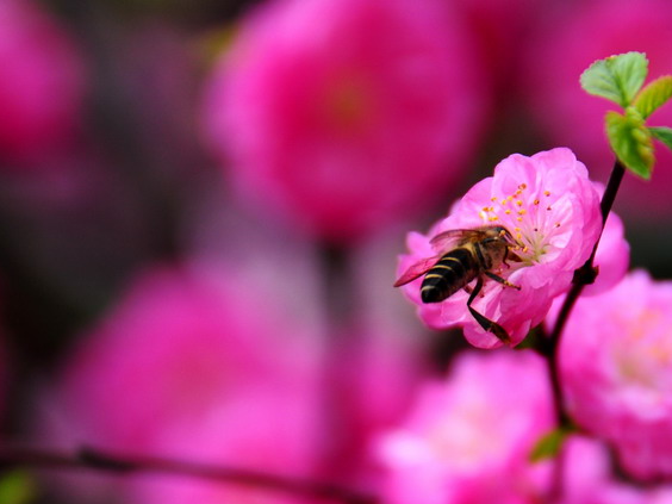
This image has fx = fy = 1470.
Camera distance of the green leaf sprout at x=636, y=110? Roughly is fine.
14cm

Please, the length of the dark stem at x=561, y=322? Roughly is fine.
4cm

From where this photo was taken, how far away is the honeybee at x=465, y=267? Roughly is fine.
15cm

